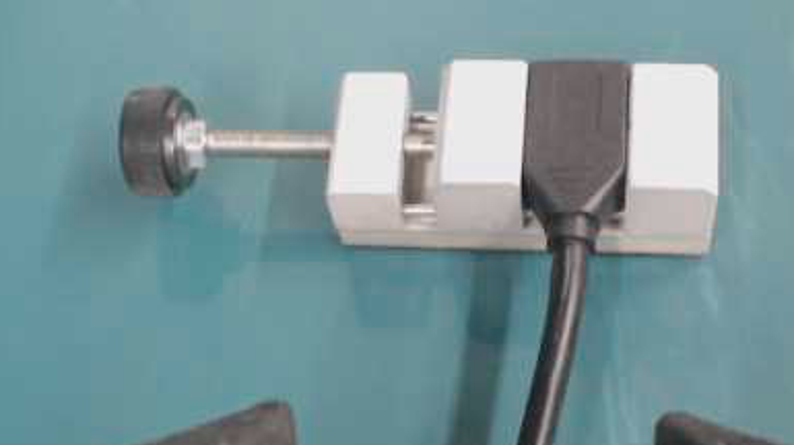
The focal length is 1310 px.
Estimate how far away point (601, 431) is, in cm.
21.6
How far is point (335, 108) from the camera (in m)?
0.25
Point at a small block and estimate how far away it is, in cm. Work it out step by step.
Pixel: (483, 93)
Endpoints: (476, 231), (481, 61)
Apparent size = sqrt((481 - 476)^2 + (231 - 61)^2) = 170 px
True size ≈ 2.9 cm
Depth = focal length * true size / apparent size = 1310 * 2.9 / 170 = 22.3 cm
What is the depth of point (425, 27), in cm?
25.6
